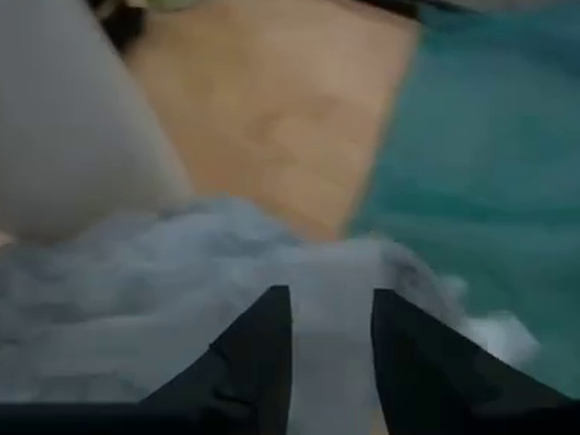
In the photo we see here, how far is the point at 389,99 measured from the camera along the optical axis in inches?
18.95

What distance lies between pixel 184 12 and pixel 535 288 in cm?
51.3

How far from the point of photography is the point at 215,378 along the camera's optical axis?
0.065 m

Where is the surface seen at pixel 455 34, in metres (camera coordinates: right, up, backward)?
(0.164, 0.181, -0.477)

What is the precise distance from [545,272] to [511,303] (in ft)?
0.113

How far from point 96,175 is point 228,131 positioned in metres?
0.203

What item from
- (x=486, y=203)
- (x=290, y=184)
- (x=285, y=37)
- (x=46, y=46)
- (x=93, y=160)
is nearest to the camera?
(x=46, y=46)

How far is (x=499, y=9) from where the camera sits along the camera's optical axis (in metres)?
0.474

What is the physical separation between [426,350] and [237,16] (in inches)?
22.94

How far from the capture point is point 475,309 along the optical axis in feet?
1.196

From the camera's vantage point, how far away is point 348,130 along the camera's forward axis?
1.560 feet

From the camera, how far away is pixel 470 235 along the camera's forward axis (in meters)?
0.389

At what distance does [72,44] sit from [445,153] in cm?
31.1

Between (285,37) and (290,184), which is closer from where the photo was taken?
(290,184)

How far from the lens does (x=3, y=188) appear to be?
29.7cm

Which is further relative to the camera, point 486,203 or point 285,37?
point 285,37

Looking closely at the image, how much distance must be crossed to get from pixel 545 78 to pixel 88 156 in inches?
15.37

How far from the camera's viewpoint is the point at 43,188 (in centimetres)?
31.0

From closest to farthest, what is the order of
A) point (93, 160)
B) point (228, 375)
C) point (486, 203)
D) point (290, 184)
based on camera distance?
point (228, 375)
point (93, 160)
point (486, 203)
point (290, 184)

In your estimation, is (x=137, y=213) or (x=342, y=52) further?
(x=342, y=52)

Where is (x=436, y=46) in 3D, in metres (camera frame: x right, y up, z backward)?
(0.146, 0.171, -0.481)

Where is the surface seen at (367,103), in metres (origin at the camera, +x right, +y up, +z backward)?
(0.078, 0.114, -0.485)

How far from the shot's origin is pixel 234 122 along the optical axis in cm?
51.2
